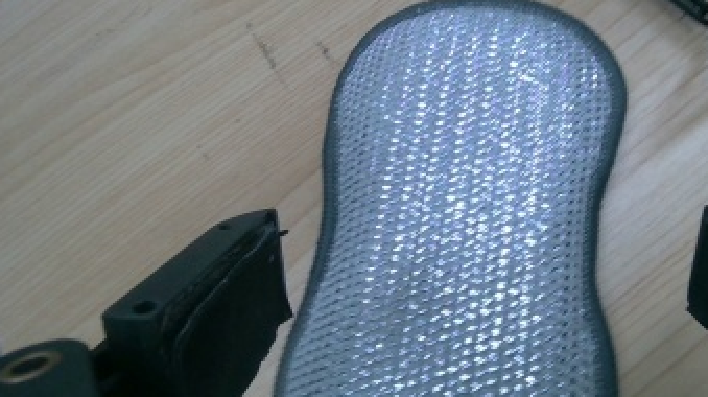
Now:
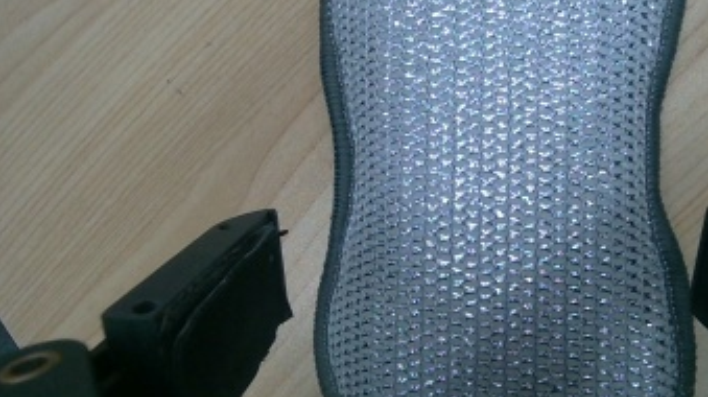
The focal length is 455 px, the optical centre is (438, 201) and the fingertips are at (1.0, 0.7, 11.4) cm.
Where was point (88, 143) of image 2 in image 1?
[121, 189]
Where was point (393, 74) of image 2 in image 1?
[378, 156]
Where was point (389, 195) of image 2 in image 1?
[359, 256]
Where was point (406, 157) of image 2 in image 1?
[378, 225]
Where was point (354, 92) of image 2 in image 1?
[345, 168]
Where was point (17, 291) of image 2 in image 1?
[19, 315]
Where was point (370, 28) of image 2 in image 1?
[366, 119]
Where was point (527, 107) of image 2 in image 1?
[483, 193]
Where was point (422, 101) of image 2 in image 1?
[398, 180]
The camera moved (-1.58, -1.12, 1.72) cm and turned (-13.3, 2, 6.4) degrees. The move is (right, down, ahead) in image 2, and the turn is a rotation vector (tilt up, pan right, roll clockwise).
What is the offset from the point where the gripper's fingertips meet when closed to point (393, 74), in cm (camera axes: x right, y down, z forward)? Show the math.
Match in image 1: (378, 156)
Lens distortion: small
With the camera's turn undone = (378, 156) rotated by (13.3, -2, -6.4) degrees = (347, 53)
Parallax in x = 347 − 393 = -46 px
Pixels from centre = 347 − 438 = -91 px
Depth = (focal length × move right − pixels from centre × move ahead) / parallax = (455 × (-1.58) − (-91) × 1.72) / (-46) = (-718.9 − (-156.52)) / (-46) = -562.38 / (-46) = 12.2 cm
Right of the camera = (x − centre x) × depth / focal length = (393 − 438) × 12.2 / 455 = -1.2 cm
Down from the camera = (y − centre y) × depth / focal length = (74 − 201) × 12.2 / 455 = -3.4 cm
From the fingertips = (right, down, depth) − fingertips = (-1.2, -3.4, 12.2) − (1.0, 0.7, 11.4) = (-2.2, -4.1, 0.8) cm
Would closing now pinch that exact spot? no
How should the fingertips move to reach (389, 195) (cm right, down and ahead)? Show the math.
Match in image 1: (359, 256)
Lens distortion: small
With the camera's turn undone = (359, 256) rotated by (13.3, -2, -6.4) degrees = (344, 160)
Parallax in x = 344 − 389 = -45 px
Pixels from centre = 344 − 438 = -94 px
Depth = (focal length × move right − pixels from centre × move ahead) / parallax = (455 × (-1.58) − (-94) × 1.72) / (-45) = (-718.9 − (-161.68)) / (-45) = -557.22 / (-45) = 12.4 cm
Right of the camera = (x − centre x) × depth / focal length = (389 − 438) × 12.4 / 455 = -1.3 cm
Down from the camera = (y − centre y) × depth / focal length = (195 − 201) × 12.4 / 455 = -0.2 cm
From the fingertips = (right, down, depth) − fingertips = (-1.3, -0.2, 12.4) − (1.0, 0.7, 11.4) = (-2.3, -0.9, 1.0) cm
Would closing now pinch that exact spot? maybe
